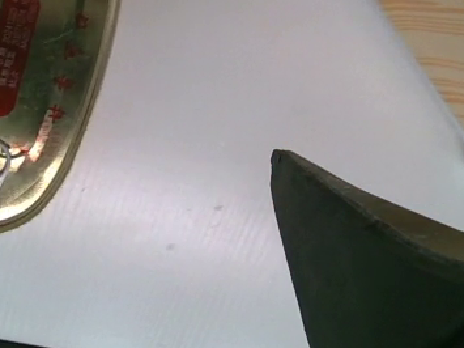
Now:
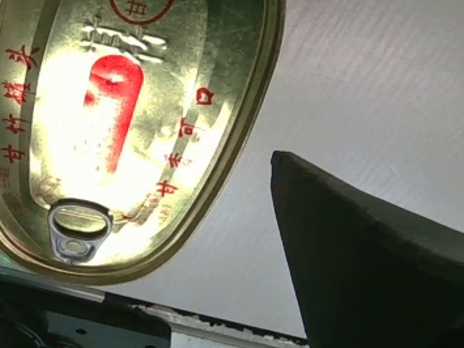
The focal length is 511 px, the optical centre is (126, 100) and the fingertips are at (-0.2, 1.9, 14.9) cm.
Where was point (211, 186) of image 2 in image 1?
[82, 116]
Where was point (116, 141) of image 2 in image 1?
[19, 64]
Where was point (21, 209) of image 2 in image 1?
out of view
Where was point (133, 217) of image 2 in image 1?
[29, 151]
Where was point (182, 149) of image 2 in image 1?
[67, 72]
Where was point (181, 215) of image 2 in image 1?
[64, 149]
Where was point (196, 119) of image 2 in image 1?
[76, 42]
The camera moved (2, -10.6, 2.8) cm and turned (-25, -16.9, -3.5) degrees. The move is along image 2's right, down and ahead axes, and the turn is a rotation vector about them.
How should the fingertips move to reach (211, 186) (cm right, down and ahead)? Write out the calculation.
In image 1: (82, 116)
Lens distortion: small
Corrected for the turn = (82, 116) rotated by (25, 16.9, 3.5) degrees = (246, -121)
Disparity in y = -121 - 186 = -307 px
Pixels from centre = -121 - 100 = -221 px
Depth = (focal length * move down - pixels from centre * move ahead) / disparity = (511 * (-10.6) - (-221) * 2.8) / (-307) = (-5416.6 - (-618.8)) / (-307) = -4797.8 / (-307) = 15.6 cm
Right of the camera = (x - centre x) * depth / focal length = (211 - 126) * 15.6 / 511 = 2.6 cm
Down from the camera = (y - centre y) * depth / focal length = (186 - 100) * 15.6 / 511 = 2.6 cm
From the fingertips = (right, down, depth) - fingertips = (2.6, 2.6, 15.6) - (-0.2, 1.9, 14.9) = (2.8, 0.7, 0.7) cm
Between the fingers? maybe
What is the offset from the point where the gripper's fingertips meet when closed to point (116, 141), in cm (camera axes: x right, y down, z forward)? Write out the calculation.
In image 1: (19, 64)
Lens distortion: small
Corrected for the turn = (19, 64) rotated by (25, 16.9, 3.5) degrees = (180, -185)
Disparity in y = -185 - 141 = -326 px
Pixels from centre = -185 - 100 = -285 px
Depth = (focal length * move down - pixels from centre * move ahead) / disparity = (511 * (-10.6) - (-285) * 2.8) / (-326) = (-5416.6 - (-798)) / (-326) = -4618.6 / (-326) = 14.2 cm
Right of the camera = (x - centre x) * depth / focal length = (116 - 126) * 14.2 / 511 = -0.3 cm
Down from the camera = (y - centre y) * depth / focal length = (141 - 100) * 14.2 / 511 = 1.1 cm
From the fingertips = (right, down, depth) - fingertips = (-0.3, 1.1, 14.2) - (-0.2, 1.9, 14.9) = (-0.1, -0.8, -0.7) cm
Between the fingers? maybe
